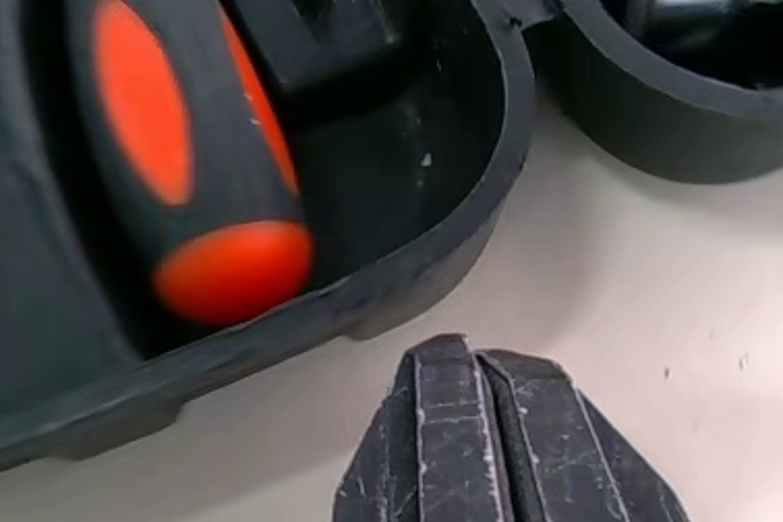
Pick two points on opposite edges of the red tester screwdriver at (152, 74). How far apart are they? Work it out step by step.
Physical size ~ 2.4 cm
Opposite edges: (81, 105), (239, 38)
Apparent size = sqrt((239 - 81)**2 + (105 - 38)**2) = 172 px
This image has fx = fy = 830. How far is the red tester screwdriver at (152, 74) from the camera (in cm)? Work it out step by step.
Depth = focal length * physical size / apparent size = 830 * 2.4 / 172 = 11.6 cm
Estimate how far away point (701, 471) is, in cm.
12.5
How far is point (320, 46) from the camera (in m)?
0.127
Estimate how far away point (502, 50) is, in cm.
11.2
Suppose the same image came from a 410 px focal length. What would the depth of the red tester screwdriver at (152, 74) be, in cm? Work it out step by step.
Depth = focal length * physical size / apparent size = 410 * 2.4 / 172 = 5.7 cm
